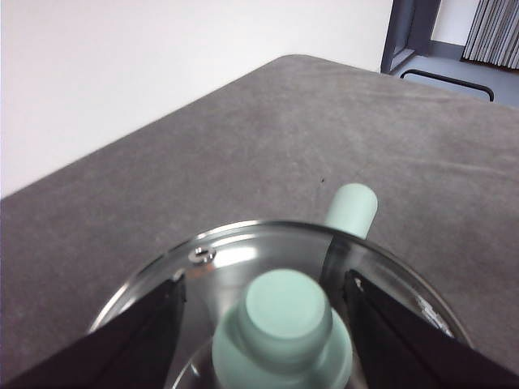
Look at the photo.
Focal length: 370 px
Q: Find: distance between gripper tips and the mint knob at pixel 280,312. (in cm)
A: 1.1 cm
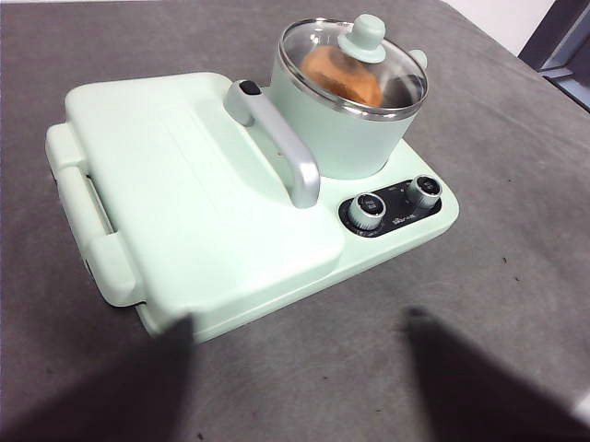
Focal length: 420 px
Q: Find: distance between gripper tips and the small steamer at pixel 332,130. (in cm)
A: 29.2 cm
